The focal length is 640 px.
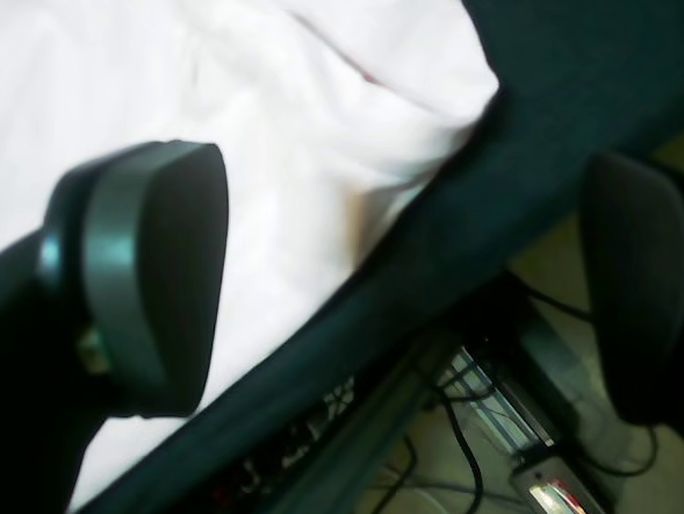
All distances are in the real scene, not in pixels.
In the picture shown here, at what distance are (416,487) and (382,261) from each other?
3.158 ft

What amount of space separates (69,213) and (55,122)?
175 mm

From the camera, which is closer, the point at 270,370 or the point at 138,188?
the point at 138,188

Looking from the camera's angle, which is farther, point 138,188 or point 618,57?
point 618,57

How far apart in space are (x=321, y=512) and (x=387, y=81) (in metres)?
0.491

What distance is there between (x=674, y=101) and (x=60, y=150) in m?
0.197

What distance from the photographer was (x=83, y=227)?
7.4cm

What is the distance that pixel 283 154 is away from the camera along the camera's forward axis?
0.611 ft

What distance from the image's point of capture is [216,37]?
0.632 ft

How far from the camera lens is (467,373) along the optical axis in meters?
0.915

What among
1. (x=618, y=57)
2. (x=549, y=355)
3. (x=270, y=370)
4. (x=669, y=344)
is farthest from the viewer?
(x=549, y=355)

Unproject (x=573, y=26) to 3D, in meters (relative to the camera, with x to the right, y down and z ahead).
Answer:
(0.058, -0.058, 0.154)

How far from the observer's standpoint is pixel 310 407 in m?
0.224

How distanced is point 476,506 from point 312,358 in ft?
3.053

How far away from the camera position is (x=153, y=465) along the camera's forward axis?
0.258m

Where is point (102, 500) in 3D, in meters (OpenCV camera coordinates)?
(-0.098, 0.101, 0.275)

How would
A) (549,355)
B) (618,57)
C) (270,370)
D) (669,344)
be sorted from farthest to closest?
(549,355) > (270,370) > (618,57) > (669,344)

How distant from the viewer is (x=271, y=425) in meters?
0.231

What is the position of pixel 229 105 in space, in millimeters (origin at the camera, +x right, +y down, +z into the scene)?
(-34, -46, 196)

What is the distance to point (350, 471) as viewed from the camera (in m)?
0.618

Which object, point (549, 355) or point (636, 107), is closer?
point (636, 107)

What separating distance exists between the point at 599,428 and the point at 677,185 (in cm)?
95.2

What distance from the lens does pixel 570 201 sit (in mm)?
165
